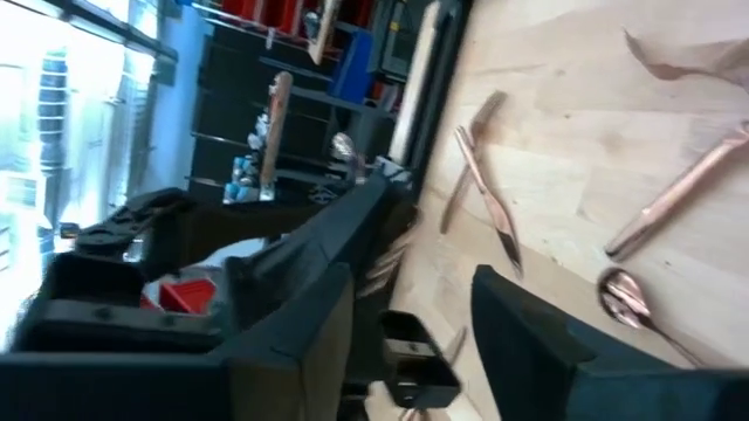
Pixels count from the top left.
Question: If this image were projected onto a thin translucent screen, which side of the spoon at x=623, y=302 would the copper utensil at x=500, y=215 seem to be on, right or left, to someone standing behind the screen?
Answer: right

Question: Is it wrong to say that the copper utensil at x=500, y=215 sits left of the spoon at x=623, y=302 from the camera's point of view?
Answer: no

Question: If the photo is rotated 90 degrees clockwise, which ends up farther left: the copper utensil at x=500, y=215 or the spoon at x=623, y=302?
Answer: the spoon

